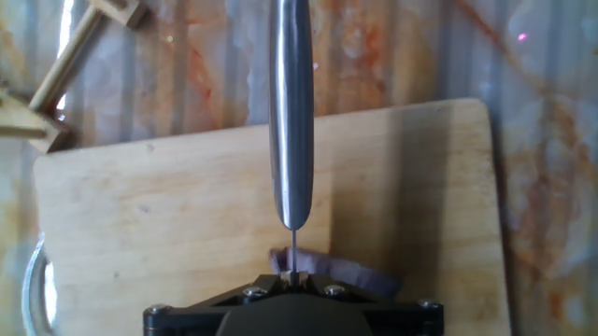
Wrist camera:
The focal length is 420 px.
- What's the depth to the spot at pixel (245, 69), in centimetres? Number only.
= 32.2
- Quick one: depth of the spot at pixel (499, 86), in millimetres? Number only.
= 312
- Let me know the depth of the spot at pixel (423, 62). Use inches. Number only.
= 12.4
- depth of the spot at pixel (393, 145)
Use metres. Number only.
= 0.299
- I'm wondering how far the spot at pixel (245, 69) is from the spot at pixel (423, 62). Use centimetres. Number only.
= 13.4
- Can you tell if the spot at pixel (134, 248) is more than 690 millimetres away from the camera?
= No.
